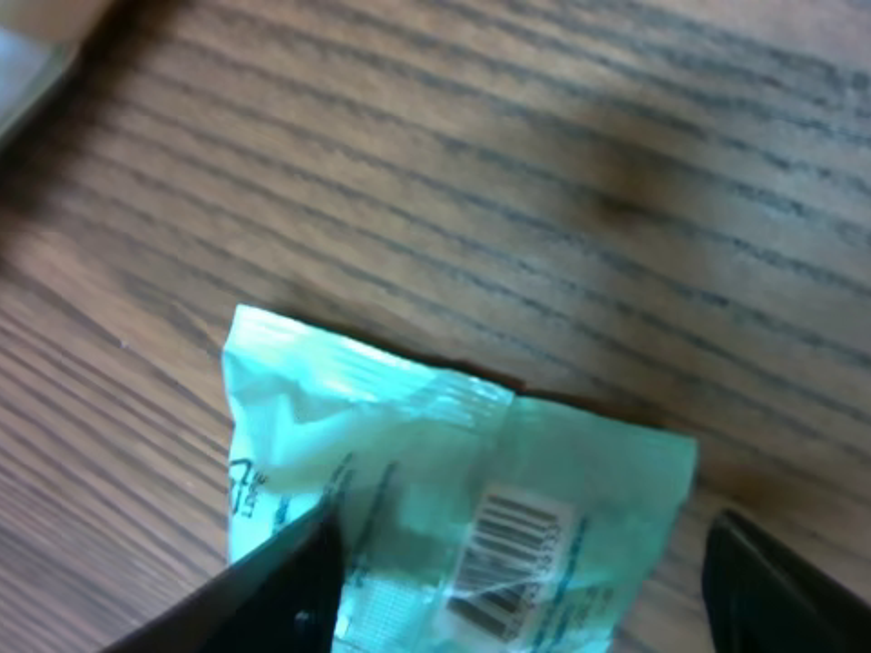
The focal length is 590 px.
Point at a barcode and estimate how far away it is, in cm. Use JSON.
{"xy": [508, 565], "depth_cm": 9.6}
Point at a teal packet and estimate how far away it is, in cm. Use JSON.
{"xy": [508, 497], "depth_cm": 9.8}
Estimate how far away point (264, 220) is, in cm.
11.7
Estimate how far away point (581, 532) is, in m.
0.10
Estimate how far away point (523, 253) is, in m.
0.11
